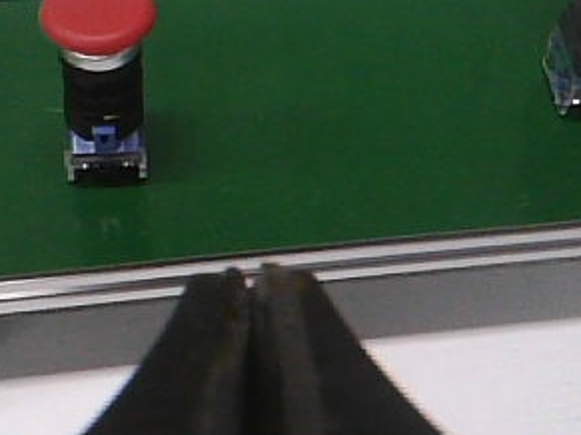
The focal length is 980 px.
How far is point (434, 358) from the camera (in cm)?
40.6
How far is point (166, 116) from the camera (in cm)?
39.5
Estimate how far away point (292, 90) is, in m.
0.409
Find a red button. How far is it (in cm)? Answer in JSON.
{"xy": [94, 12], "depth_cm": 31.6}
